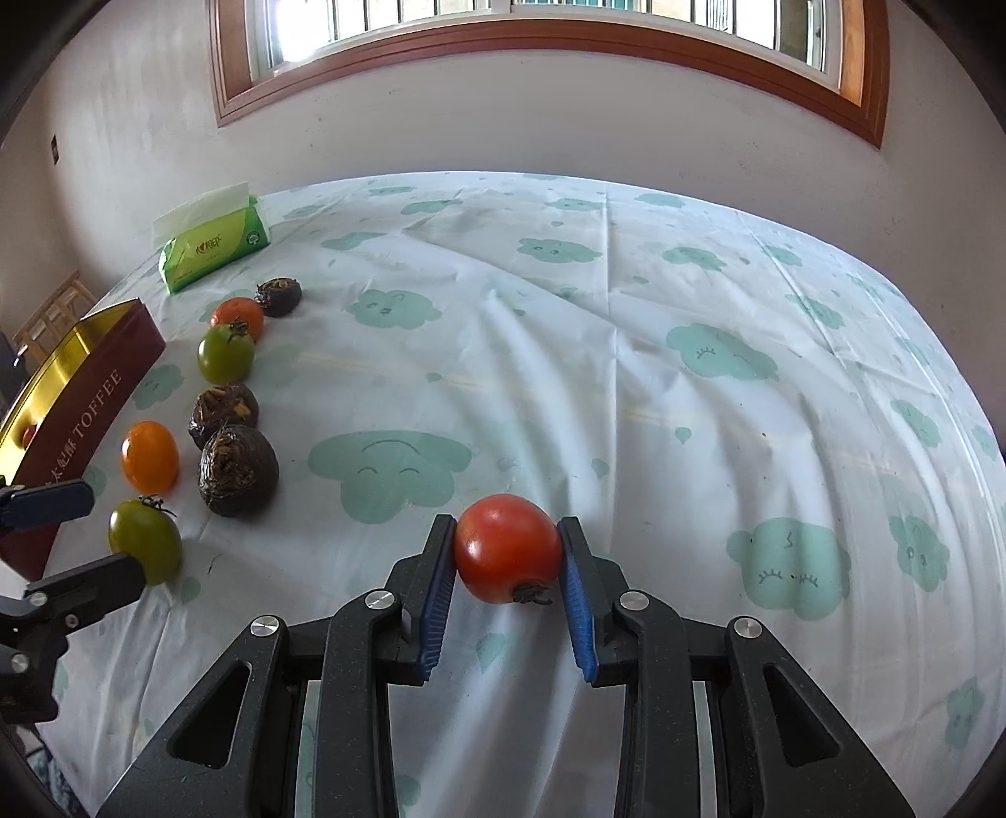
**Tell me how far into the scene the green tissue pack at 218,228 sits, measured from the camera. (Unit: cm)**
28.6

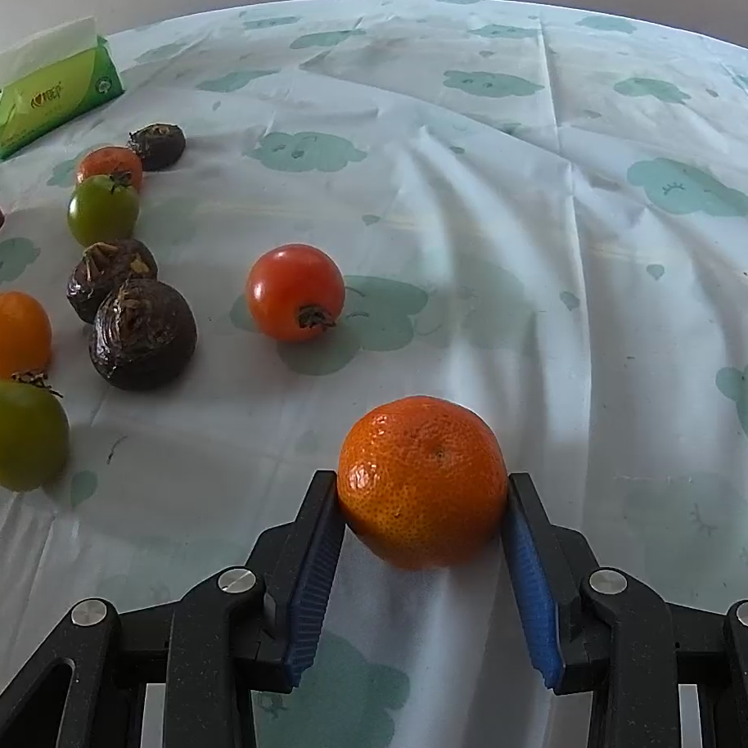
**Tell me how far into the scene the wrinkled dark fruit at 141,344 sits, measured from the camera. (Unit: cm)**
14.3

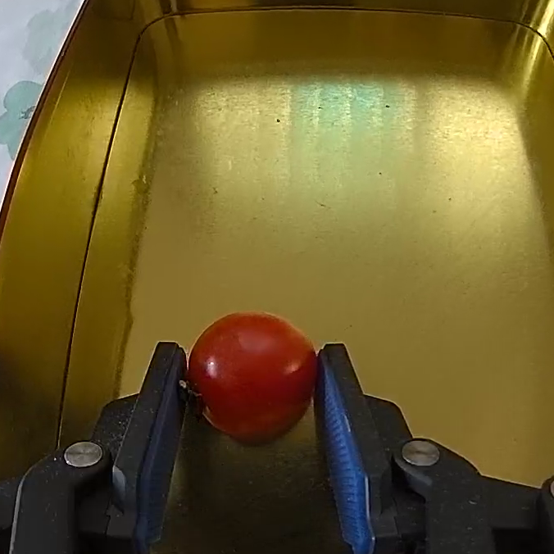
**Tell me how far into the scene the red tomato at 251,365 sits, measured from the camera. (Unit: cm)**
10.7

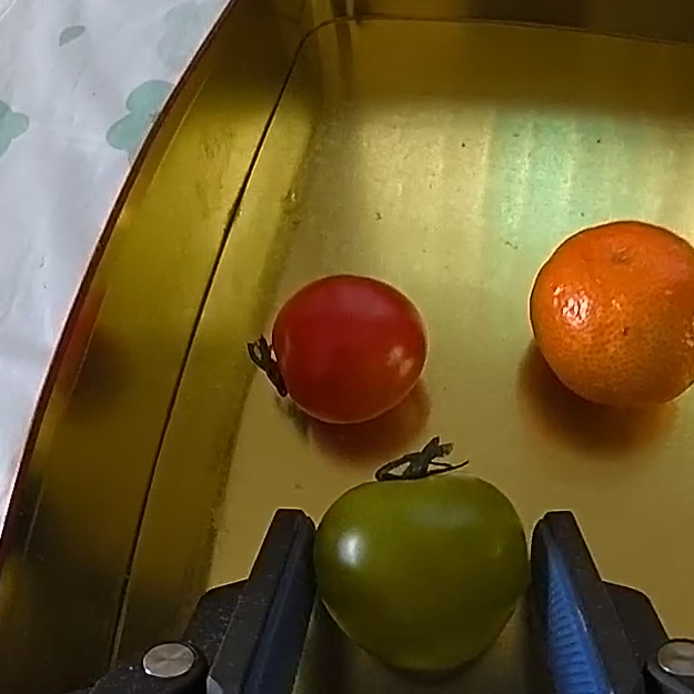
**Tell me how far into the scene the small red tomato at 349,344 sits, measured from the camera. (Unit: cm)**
13.3

